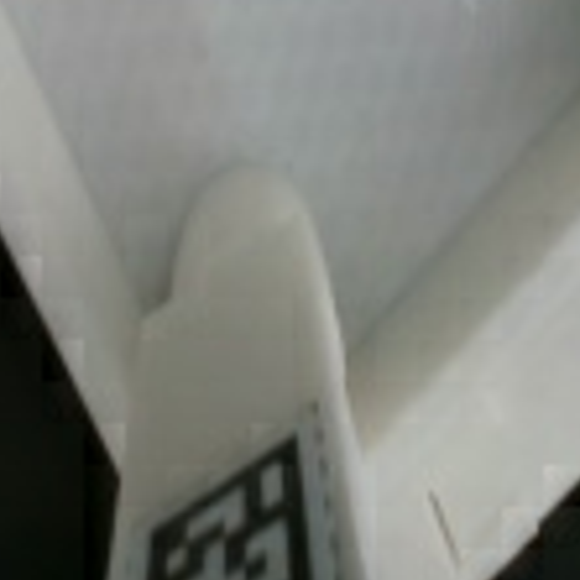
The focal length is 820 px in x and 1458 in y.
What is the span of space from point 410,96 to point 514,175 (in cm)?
2.4

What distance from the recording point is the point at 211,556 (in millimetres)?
97

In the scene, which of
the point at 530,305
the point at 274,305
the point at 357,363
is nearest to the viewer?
the point at 274,305

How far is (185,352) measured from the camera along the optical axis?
13.3 centimetres

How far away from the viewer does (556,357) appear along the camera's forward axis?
0.16 meters

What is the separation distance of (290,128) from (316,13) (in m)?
0.01

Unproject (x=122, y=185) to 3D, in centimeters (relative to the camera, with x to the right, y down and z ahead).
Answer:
(-3.4, -1.2, 17.0)

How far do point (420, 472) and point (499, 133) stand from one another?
4.5cm

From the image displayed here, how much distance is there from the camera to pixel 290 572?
0.291ft

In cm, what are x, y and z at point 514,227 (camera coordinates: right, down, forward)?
(4.5, -0.7, 16.3)

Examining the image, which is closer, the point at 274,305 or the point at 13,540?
the point at 274,305

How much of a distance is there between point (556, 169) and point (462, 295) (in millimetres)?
24

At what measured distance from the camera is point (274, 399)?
112mm

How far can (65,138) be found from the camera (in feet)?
0.55

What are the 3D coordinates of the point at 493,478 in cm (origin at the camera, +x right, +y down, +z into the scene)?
(4.0, 2.1, 16.1)

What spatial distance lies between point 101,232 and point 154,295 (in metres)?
0.01

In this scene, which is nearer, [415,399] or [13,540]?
[415,399]

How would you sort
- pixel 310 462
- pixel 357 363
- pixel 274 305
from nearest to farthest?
pixel 310 462 < pixel 274 305 < pixel 357 363

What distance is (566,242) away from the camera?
0.15 m

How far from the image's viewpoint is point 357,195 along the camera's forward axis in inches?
6.85

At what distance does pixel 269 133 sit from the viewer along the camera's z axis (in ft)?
0.56

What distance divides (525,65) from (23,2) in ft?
0.33
